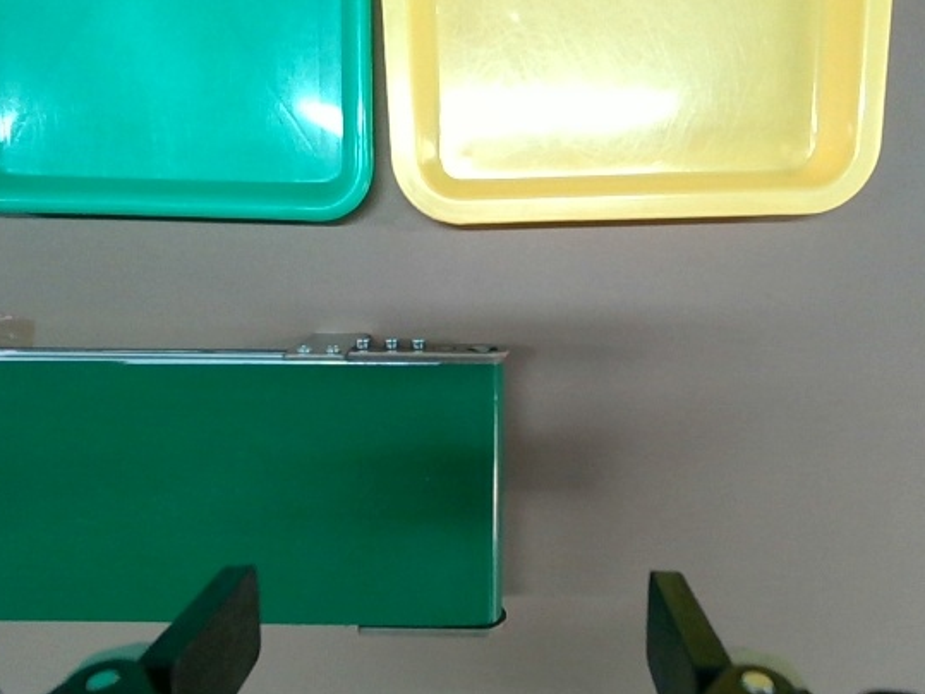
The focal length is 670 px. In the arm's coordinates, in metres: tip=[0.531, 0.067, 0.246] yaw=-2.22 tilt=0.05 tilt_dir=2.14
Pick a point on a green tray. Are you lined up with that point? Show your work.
Green tray: pixel (143, 73)
Spot straight below the gripper: (485, 404)
Gap right in the image: about -0.196 m
Gap up in the image: about 0.182 m
Image right, in the arm's axes = (cos(yaw), sin(yaw)) = (cos(-2.22), sin(-2.22)) = (-0.605, -0.797)
Image up, in the arm's axes = (-sin(yaw), cos(yaw)) = (0.797, -0.605)
Move = gap right * image right + gap up * image up = -0.196 * (-0.605, -0.797) + 0.182 * (0.797, -0.605) = (0.264, 0.046) m
Goal = tip + move = (0.531, 0.067) + (0.264, 0.046) = (0.795, 0.113) m
Length of the move = sqrt(0.264^2 + 0.046^2) = 0.268 m
Lined up (within 0.02 m)? 0.268 >= 0.02, so no
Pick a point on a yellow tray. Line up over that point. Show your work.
Yellow tray: pixel (586, 76)
Spot straight below the gripper: (485, 404)
Gap right in the image: about 0.057 m
Gap up in the image: about 0.176 m
Image right, in the arm's axes = (cos(yaw), sin(yaw)) = (cos(-2.22), sin(-2.22)) = (-0.605, -0.797)
Image up, in the arm's axes = (-sin(yaw), cos(yaw)) = (0.797, -0.605)
Move = gap right * image right + gap up * image up = 0.057 * (-0.605, -0.797) + 0.176 * (0.797, -0.605) = (0.106, -0.152) m
Goal = tip + move = (0.531, 0.067) + (0.106, -0.152) = (0.637, -0.085) m
Length of the move = sqrt(0.106^2 + (-0.152)^2) = 0.185 m
Already lined up (within 0.02 m)? 0.185 >= 0.02, so no
